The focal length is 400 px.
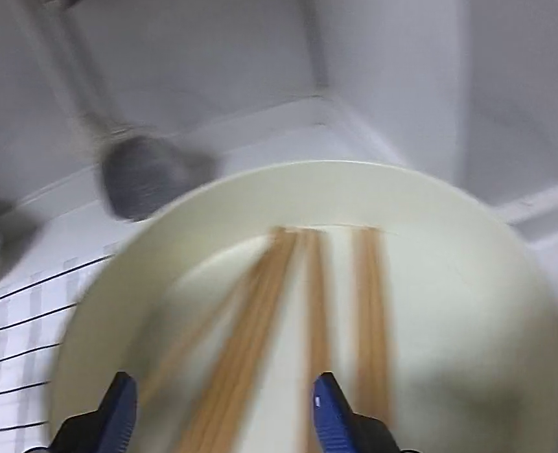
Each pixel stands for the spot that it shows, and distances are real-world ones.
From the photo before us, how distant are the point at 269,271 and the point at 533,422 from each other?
20.4cm

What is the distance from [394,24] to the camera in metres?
0.25

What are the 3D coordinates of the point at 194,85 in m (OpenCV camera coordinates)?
(-0.091, -0.164, 0.429)

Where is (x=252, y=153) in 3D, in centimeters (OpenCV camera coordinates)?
(-3.0, -8.6, 46.3)

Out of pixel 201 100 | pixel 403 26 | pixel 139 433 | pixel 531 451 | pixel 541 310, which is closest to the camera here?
pixel 531 451

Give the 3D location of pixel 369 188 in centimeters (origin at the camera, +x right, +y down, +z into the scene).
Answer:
(6.5, -2.9, 28.4)

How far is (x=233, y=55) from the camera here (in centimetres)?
42.0

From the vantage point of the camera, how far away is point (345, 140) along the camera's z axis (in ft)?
1.41

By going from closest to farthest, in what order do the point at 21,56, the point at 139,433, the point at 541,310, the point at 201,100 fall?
the point at 541,310
the point at 139,433
the point at 21,56
the point at 201,100

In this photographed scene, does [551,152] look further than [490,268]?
Yes

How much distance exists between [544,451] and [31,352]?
397 millimetres

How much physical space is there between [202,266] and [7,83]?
12.28 inches

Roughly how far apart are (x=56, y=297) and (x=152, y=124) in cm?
22.5

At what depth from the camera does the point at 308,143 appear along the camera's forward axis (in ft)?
1.50

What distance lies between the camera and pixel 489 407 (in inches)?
7.48

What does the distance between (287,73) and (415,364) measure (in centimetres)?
35.5

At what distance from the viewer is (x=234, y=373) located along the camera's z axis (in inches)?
9.30

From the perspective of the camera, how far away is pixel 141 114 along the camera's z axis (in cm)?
42.9

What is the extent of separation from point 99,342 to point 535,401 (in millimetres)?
269

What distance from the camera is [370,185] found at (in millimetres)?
282

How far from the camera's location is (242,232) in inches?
12.40

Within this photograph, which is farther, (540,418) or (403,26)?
(403,26)

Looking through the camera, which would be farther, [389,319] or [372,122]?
[372,122]
